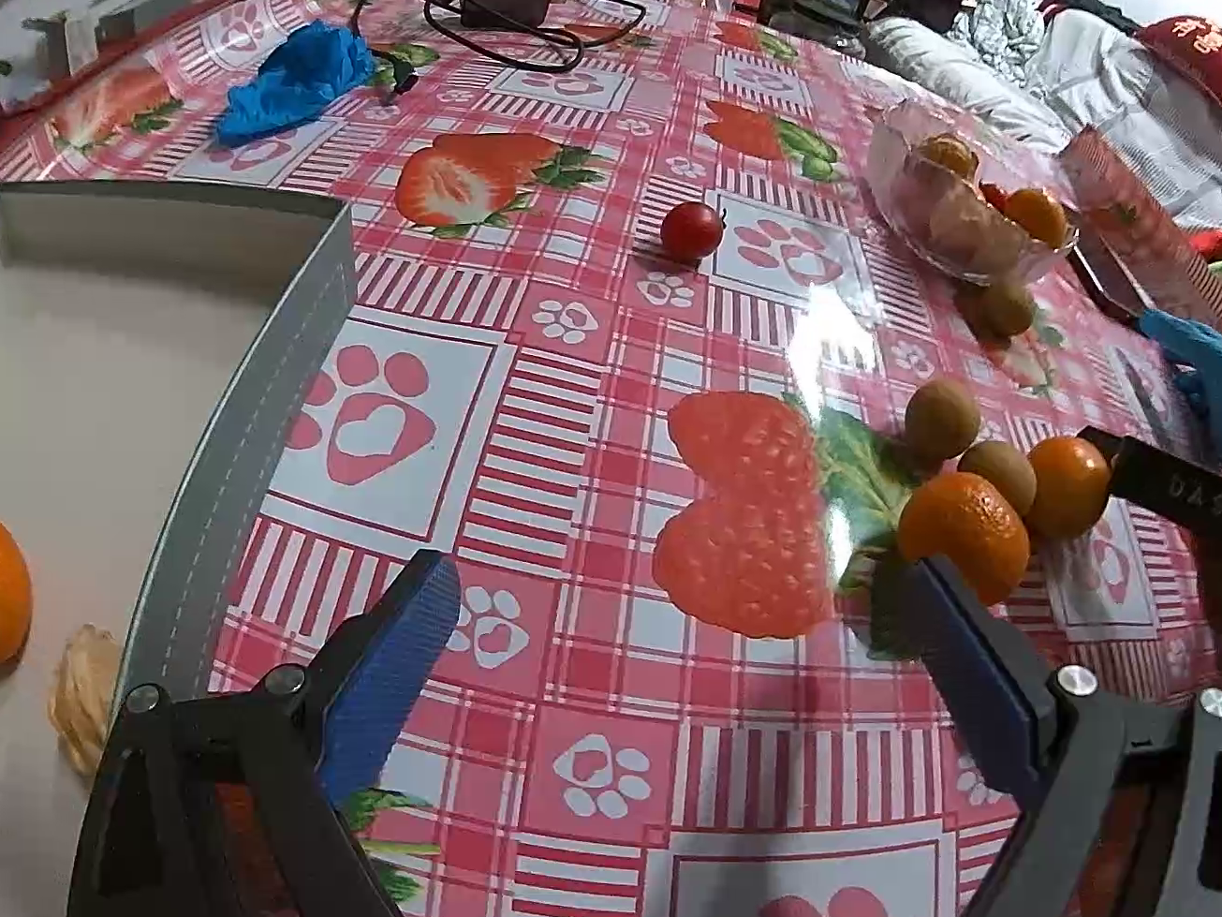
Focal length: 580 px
how wide would u say the cherry tomato is
Answer in cm. A rough figure will do. Number only. -> 2
Which of these is closer to the viewer: the cherry tomato or the grey tray? -> grey tray
I'd like the distance from the camera to the blue glove. Answer in cm. A rough figure will do. Number only. -> 22
Judging from the image, how far is the grey tray at [256, 362] from the cherry tomato at [693, 229]? Answer in cm. A rough figure will do. Number only. -> 15
